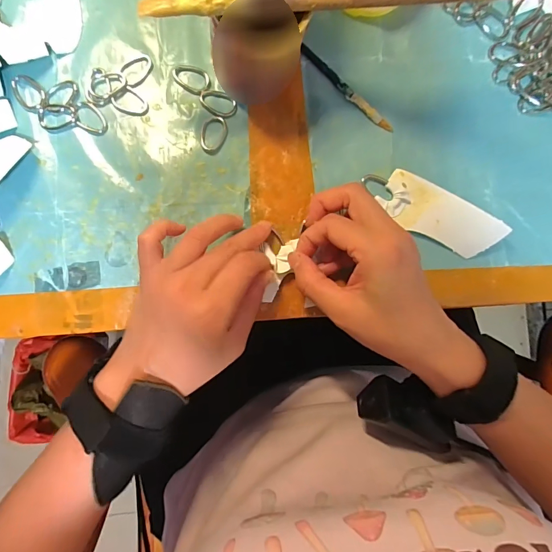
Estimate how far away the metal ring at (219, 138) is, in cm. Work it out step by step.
Endpoints: (214, 116), (214, 155)
Physical size: about 3.1 cm
Apparent size = 155 - 116 = 39 px
Focal length: about 360 px
Depth = focal length * physical size / apparent size = 360 * 3.1 / 39 = 28.6 cm
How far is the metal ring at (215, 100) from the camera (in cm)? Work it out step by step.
Endpoints: (203, 91), (232, 116)
Physical size: about 3.0 cm
Apparent size = sqrt((232 - 203)^2 + (116 - 91)^2) = 38 px
Depth = focal length * physical size / apparent size = 360 * 3.0 / 38 = 28.4 cm
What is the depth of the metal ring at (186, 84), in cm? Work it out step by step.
Endpoints: (173, 68), (209, 89)
Physical size: about 3.3 cm
Apparent size = sqrt((209 - 173)^2 + (89 - 68)^2) = 42 px
Depth = focal length * physical size / apparent size = 360 * 3.3 / 42 = 28.3 cm
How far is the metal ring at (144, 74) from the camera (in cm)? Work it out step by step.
Endpoints: (124, 78), (153, 62)
Physical size: about 2.5 cm
Apparent size = sqrt((153 - 124)^2 + (78 - 62)^2) = 33 px
Depth = focal length * physical size / apparent size = 360 * 2.5 / 33 = 27.3 cm
